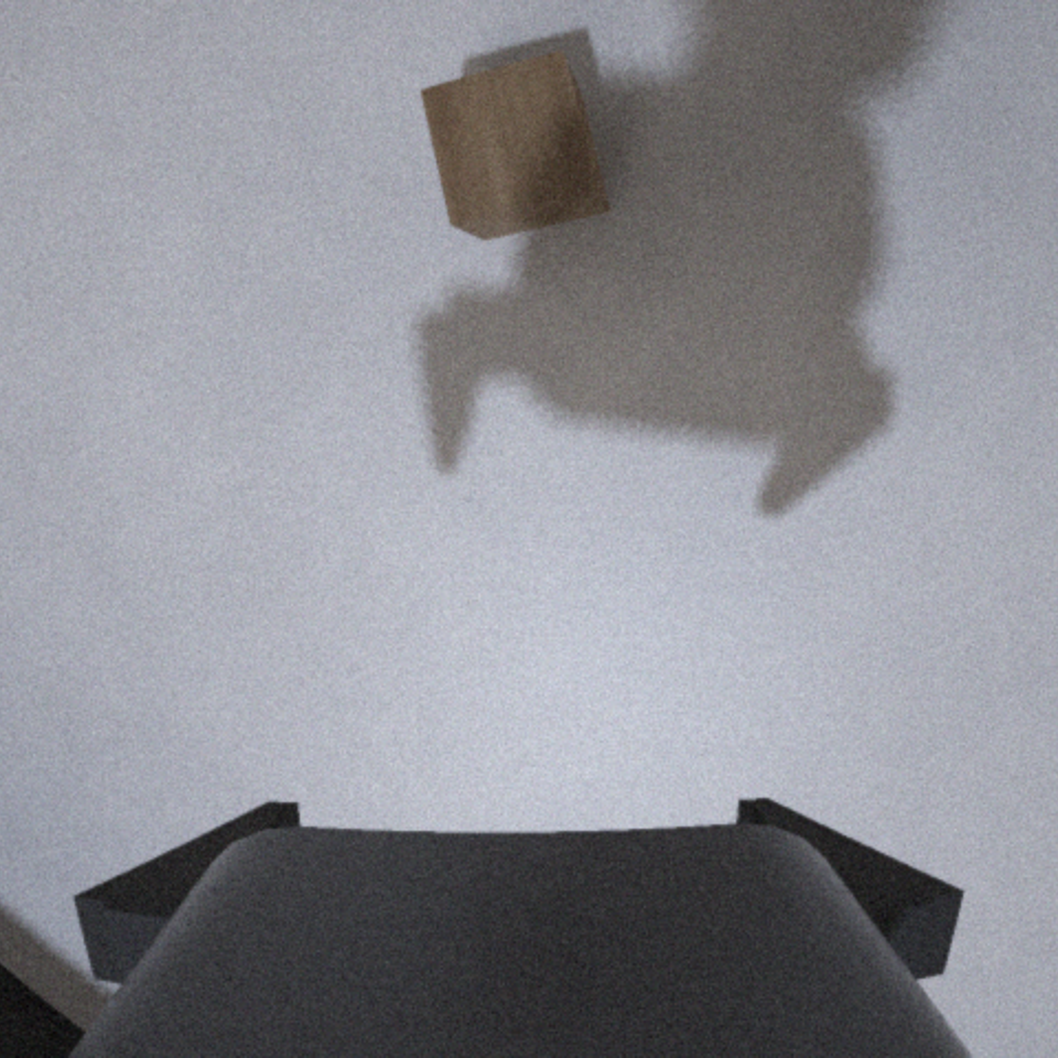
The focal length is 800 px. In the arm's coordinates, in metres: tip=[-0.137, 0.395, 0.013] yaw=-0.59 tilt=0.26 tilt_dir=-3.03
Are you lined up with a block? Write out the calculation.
Block: at (514, 148)
Going straight down, the gripper lands at: (580, 638)
Offset right in the image ~ -0.011 m
Offset up in the image ~ 0.131 m
Image right, in the arm's axes = (cos(yaw), sin(yaw)) = (cos(-0.59), sin(-0.59)) = (0.831, -0.556)
Image up, in the arm's axes = (-sin(yaw), cos(yaw)) = (0.556, 0.831)
Move = offset right * image right + offset up * image up = -0.011 * (0.831, -0.556) + 0.131 * (0.556, 0.831) = (0.064, 0.115) m
Target = tip + move = (-0.137, 0.395) + (0.064, 0.115) = (-0.073, 0.510) m
Length of the move = sqrt(0.064**2 + 0.115**2) = 0.132 m
Lined up (within 0.02 m)? 0.132 >= 0.02, so no
